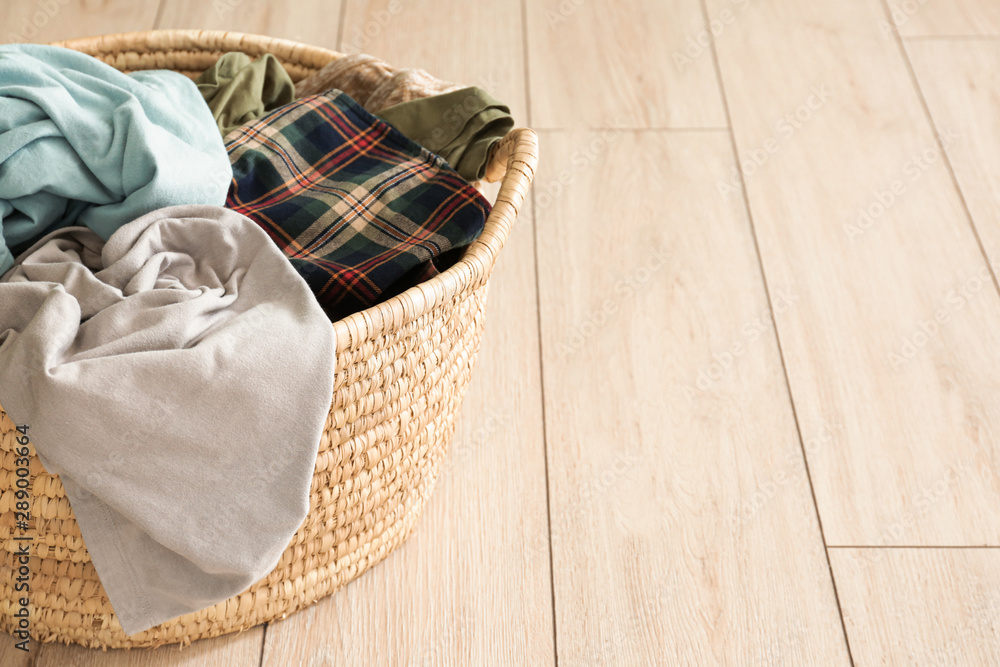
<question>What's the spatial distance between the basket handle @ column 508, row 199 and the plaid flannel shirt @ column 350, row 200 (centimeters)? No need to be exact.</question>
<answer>14 centimeters</answer>
